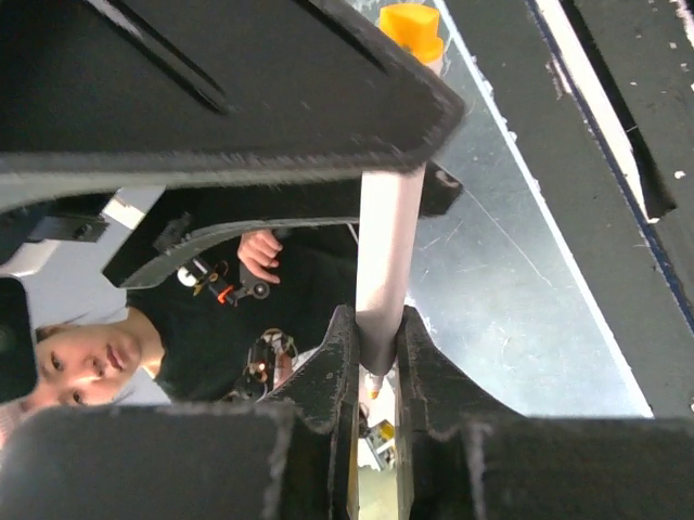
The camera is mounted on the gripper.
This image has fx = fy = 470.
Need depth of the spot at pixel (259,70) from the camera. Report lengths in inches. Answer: Looks like 2.8 inches.
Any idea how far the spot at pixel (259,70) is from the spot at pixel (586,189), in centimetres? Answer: It's about 22.0 centimetres.
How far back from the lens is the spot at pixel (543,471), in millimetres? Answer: Around 31 millimetres.
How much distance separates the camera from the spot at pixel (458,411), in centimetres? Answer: It's 7.2 centimetres away.
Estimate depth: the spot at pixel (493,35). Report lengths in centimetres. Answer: 25.2 centimetres or so.
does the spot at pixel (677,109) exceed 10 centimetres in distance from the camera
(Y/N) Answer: Y
